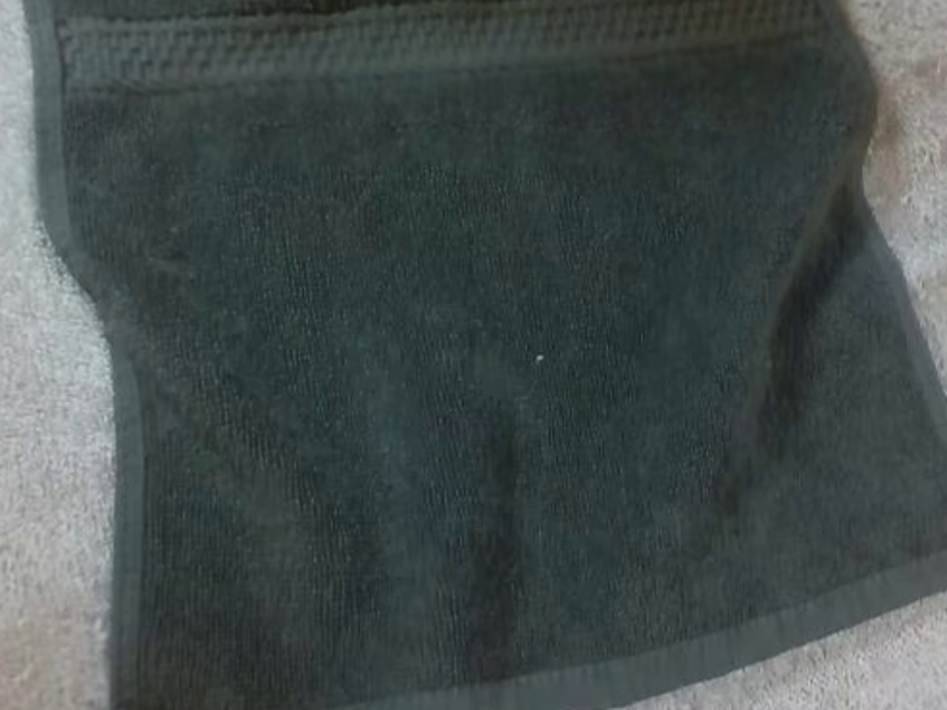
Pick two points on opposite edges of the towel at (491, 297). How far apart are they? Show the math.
Physical span ≈ 24.9 cm
Opposite edges: (110, 348), (886, 246)
Span in the image = √((886 - 110)² + (348 - 246)²) = 783 px
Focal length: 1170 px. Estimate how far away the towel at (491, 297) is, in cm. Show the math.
Distance = focal length · physical span / span in the image = 1170 · 24.9 / 783 = 37.2 cm
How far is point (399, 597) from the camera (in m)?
0.338
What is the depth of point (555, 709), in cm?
34.2
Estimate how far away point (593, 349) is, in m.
0.369
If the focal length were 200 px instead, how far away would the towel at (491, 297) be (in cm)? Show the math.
Distance = focal length · physical span / span in the image = 200 · 24.9 / 783 = 6.4 cm
